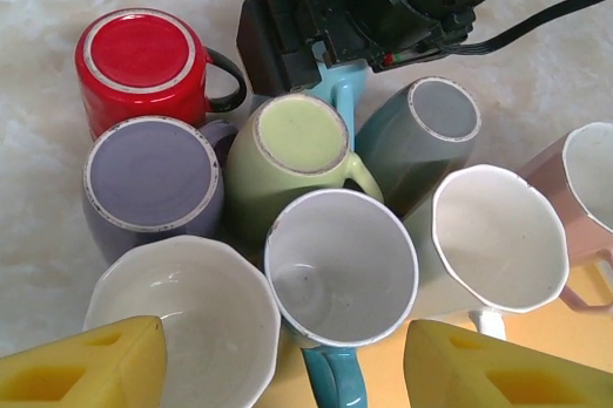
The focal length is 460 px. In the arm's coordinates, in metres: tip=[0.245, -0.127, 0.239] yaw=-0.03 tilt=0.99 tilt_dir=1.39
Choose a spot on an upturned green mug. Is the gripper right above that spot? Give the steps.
Upturned green mug: at (302, 138)
Where the gripper would land: (223, 388)
Gap right in the picture ≈ 0.036 m
Gap up in the picture ≈ 0.132 m
Picture right, in the arm's axes = (cos(yaw), sin(yaw)) = (cos(-0.03), sin(-0.03)) = (1.000, -0.030)
Picture up, in the arm's axes = (-sin(yaw), cos(yaw)) = (0.030, 1.000)
Move = gap right * picture right + gap up * picture up = 0.036 * (1.000, -0.030) + 0.132 * (0.030, 1.000) = (0.040, 0.131) m
Goal = tip + move = (0.245, -0.127) + (0.040, 0.131) = (0.285, 0.004) m
Length of the move = sqrt(0.040^2 + 0.131^2) = 0.137 m
Lined up (within 0.02 m)? 0.137 >= 0.02, so no
